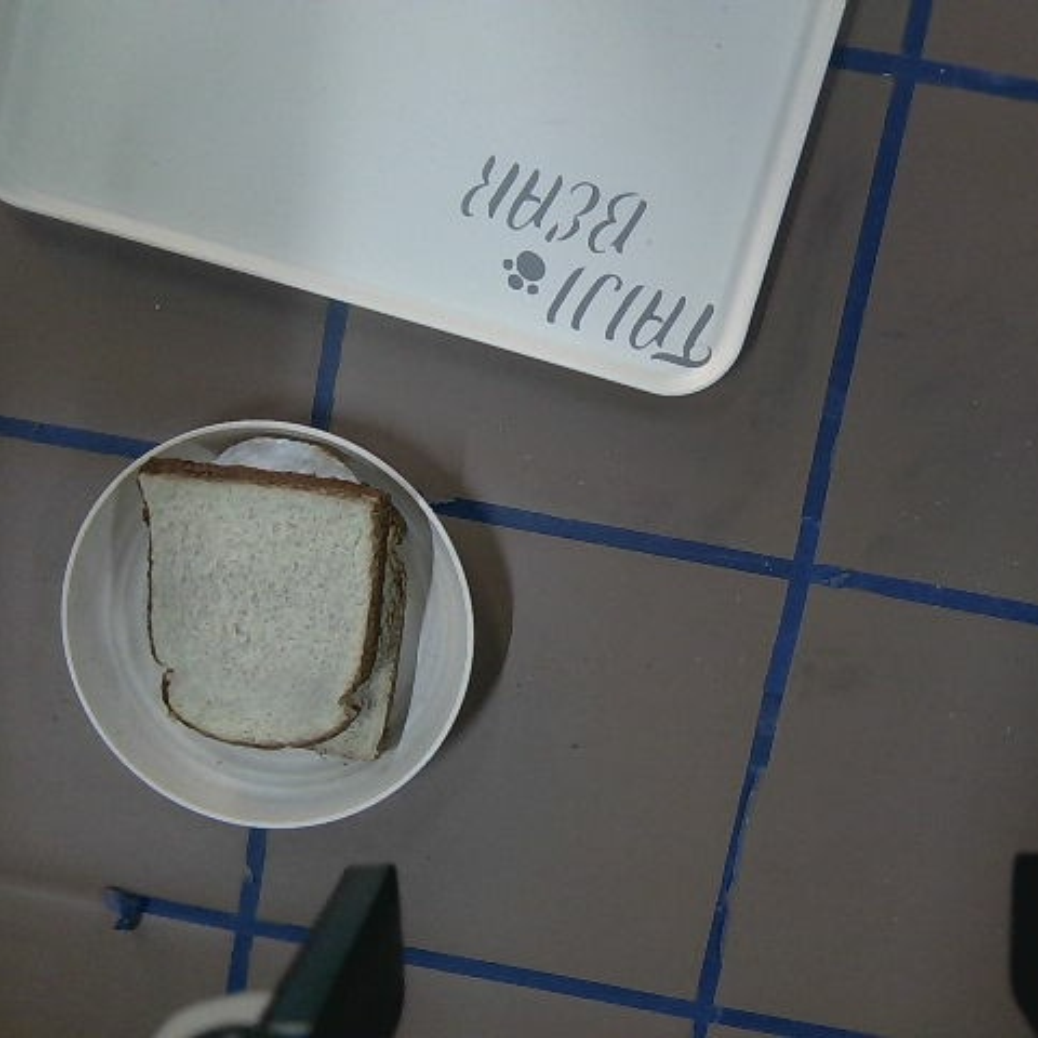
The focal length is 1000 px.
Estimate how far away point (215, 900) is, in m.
0.528
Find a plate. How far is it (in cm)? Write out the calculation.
Location: (228, 783)
Edge pixels: (63, 624), (472, 624)
Span in pixels = 472 - 63 = 409 px
Real span ≈ 19.9 cm
Depth = focal length × real span / span in pixels = 1000 × 19.9 / 409 = 48.7 cm
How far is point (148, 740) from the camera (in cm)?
50.2
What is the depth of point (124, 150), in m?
0.477
